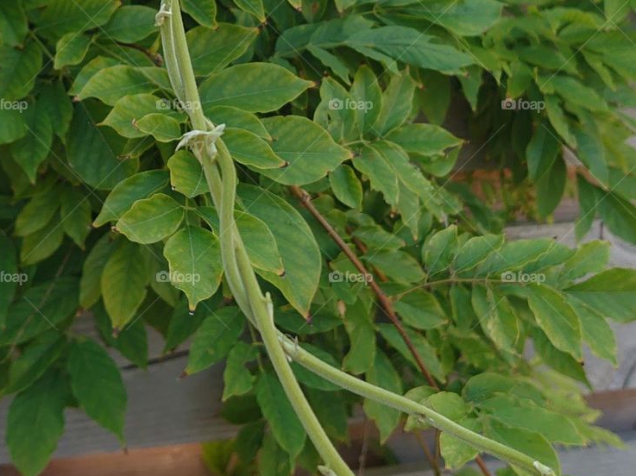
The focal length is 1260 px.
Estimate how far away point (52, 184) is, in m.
0.836
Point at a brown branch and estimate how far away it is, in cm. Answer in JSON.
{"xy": [380, 299], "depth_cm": 87.3}
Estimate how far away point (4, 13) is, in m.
0.798
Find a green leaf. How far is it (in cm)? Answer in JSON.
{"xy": [288, 246], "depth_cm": 70.3}
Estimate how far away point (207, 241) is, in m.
0.659
